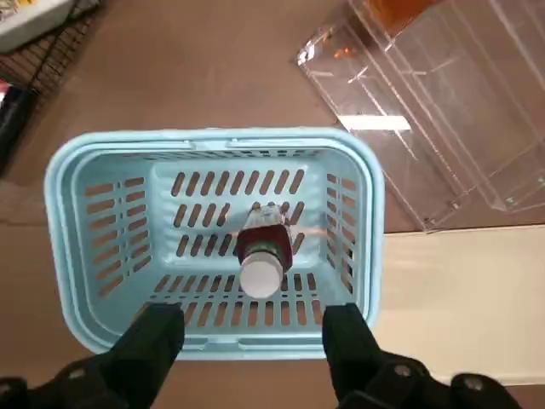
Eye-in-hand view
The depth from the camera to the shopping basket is 301mm.
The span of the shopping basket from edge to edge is 322mm.
